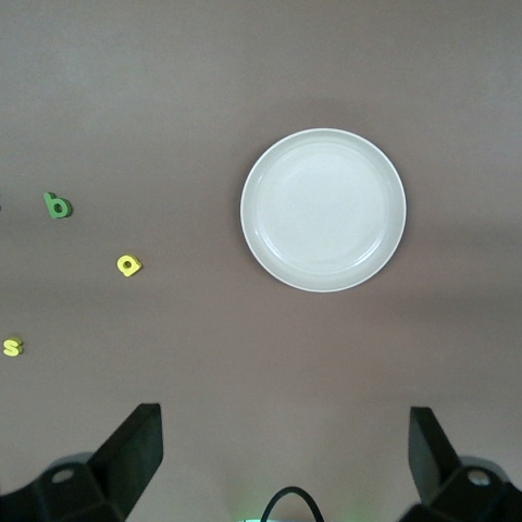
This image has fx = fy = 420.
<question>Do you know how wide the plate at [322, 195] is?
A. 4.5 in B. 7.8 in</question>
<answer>B</answer>
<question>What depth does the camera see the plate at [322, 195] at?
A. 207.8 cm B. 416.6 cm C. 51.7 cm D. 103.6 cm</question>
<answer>C</answer>
